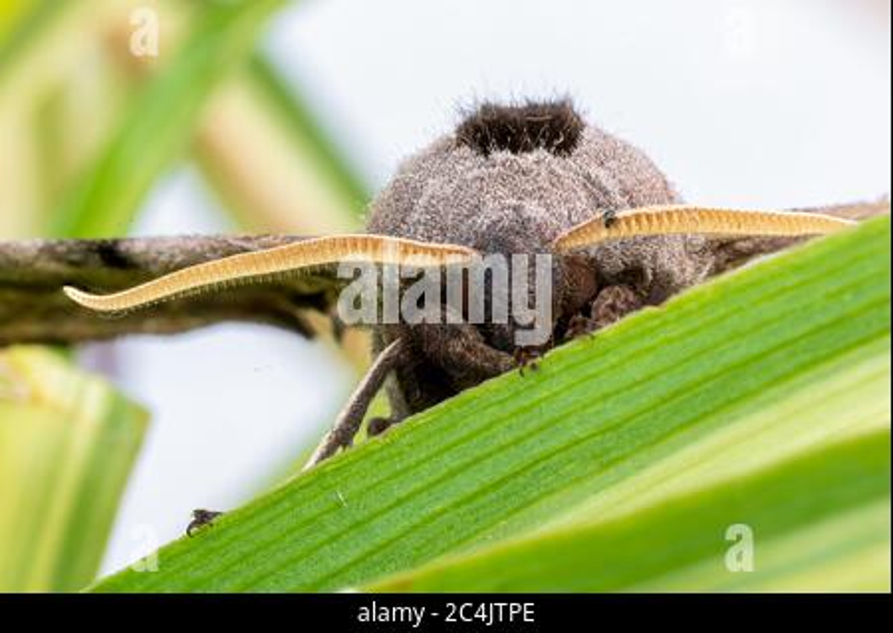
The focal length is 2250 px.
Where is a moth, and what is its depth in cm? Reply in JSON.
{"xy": [510, 213], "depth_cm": 7.5}
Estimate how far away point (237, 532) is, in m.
0.071
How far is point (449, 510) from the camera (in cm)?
6.8
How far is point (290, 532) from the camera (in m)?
0.071
